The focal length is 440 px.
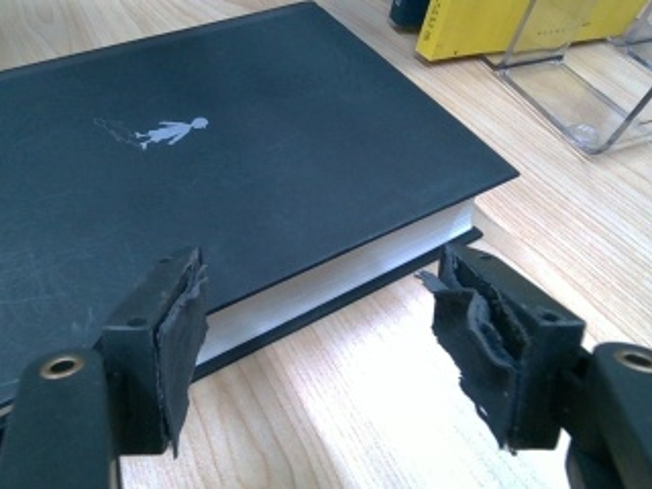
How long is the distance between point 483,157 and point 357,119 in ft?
0.163

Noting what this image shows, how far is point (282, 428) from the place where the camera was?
0.140 meters

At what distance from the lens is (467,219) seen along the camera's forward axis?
188mm

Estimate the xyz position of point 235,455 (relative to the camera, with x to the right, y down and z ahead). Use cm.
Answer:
(-2.8, 6.5, 13.4)

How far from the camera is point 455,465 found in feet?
0.465

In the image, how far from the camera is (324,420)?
144mm

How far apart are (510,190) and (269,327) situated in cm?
13.5

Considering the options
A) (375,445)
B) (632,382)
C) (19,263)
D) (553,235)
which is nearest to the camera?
(632,382)

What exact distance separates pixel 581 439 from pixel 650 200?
0.200 meters

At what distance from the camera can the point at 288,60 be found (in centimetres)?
19.8

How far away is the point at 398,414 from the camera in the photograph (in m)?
0.148

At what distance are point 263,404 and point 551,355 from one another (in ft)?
0.320

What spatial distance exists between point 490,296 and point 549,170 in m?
0.173

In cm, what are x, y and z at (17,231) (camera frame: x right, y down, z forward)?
(-9.4, -0.4, 12.6)

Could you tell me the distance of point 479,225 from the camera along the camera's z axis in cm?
20.3

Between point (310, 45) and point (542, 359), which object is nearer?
point (542, 359)

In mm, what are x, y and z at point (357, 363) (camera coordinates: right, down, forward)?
(11, 42, 157)

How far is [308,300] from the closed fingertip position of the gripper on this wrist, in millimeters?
49

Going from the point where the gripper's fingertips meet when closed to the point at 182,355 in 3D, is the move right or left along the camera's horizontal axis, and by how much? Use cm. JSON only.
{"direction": "left", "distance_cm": 2.3}

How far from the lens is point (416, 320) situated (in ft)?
0.558

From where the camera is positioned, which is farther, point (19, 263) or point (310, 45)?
point (310, 45)

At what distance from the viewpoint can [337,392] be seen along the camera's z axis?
15.0 cm

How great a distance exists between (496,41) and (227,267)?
0.767 ft

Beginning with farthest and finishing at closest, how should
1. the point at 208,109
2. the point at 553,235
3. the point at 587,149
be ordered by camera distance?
the point at 587,149, the point at 553,235, the point at 208,109

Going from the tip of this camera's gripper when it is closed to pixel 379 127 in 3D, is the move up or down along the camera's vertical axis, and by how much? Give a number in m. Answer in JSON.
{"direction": "up", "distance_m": 0.052}

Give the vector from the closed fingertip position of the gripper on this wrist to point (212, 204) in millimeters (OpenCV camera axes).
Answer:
(-35, -20, 30)
